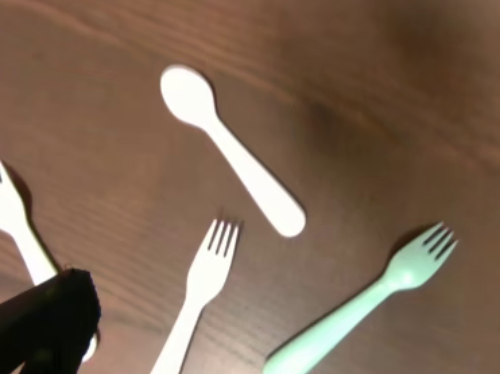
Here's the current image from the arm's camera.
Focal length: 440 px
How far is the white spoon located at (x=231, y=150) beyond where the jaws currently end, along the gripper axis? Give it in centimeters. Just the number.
21.6

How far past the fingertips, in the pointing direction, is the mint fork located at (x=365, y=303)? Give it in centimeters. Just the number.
14.4

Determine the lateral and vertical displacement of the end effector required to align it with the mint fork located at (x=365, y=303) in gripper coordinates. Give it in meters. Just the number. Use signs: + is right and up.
[+0.048, -0.155]

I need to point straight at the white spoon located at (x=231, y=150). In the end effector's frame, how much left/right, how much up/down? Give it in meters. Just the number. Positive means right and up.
[-0.046, -0.077]

